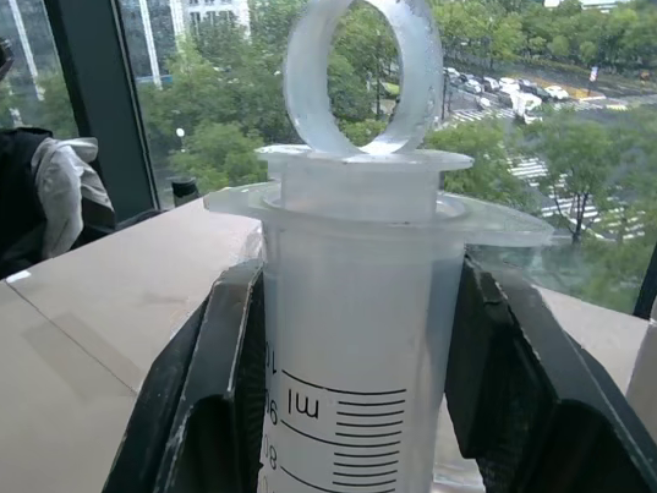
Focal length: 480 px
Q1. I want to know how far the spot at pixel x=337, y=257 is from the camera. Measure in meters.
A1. 0.07 m

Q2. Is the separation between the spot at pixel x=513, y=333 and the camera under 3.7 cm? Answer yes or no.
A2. no

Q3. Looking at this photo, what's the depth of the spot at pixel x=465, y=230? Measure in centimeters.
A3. 8 cm

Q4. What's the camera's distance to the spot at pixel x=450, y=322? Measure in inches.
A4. 3 in

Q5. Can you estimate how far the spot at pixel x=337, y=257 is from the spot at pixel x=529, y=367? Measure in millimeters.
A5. 31 mm

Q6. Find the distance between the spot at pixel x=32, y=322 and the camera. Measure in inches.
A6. 19 in

